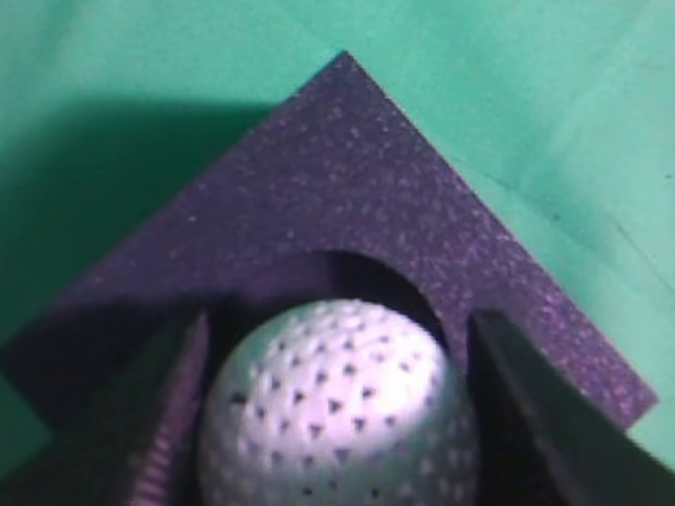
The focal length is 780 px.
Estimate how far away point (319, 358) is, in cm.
10.0
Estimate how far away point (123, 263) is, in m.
0.133
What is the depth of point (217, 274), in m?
0.132
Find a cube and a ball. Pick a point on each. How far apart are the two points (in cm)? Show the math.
Cube: pixel (354, 172), depth ≈ 13.4 cm
Ball: pixel (338, 433), depth ≈ 9.4 cm
Difference in the image plane ≈ 3.0 cm
Depth difference = 13.4 − 9.4 = 4.0 cm
Distance = √(difference in the image plane² + depth difference²) = √(3.0² + 4.0²) = 5.0 cm
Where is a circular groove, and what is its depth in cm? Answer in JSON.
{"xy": [346, 268], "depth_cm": 13.1}
